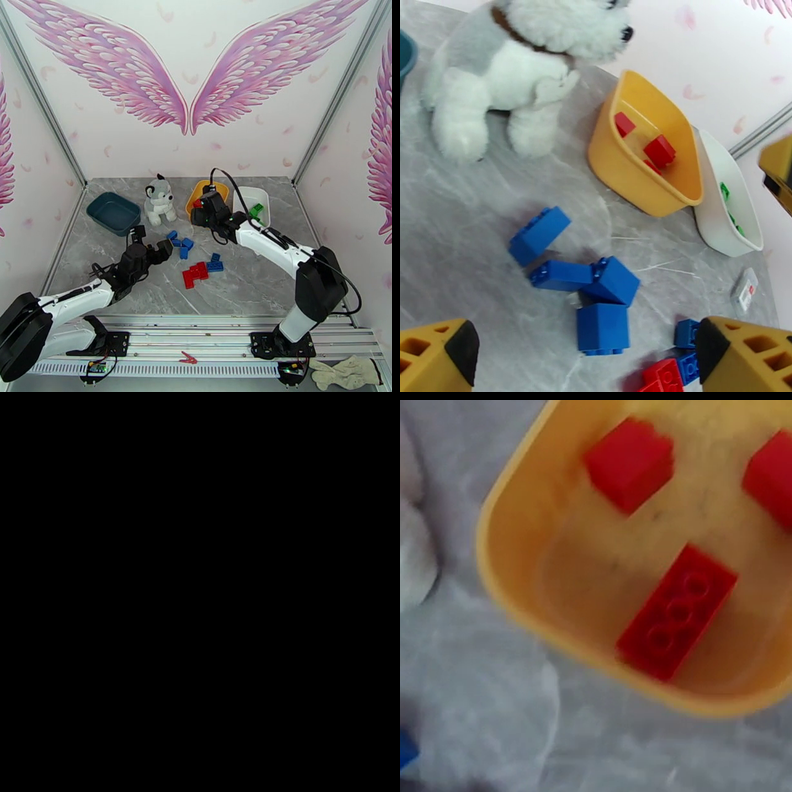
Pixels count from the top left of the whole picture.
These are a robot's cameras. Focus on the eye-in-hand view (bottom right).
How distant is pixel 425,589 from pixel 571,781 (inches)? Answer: Roughly 5.1 inches.
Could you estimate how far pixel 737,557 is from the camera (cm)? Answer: Maybe 27.7 centimeters.
